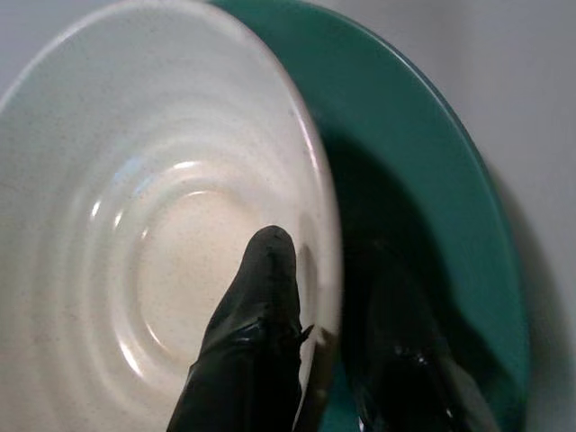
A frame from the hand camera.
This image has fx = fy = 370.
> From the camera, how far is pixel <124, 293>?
15.3 centimetres
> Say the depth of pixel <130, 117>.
14.4 centimetres
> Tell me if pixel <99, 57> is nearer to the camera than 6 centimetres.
no
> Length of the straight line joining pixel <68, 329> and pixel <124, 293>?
2.8 centimetres
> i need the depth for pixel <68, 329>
15.3 centimetres
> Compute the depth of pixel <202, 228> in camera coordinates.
13.6 centimetres
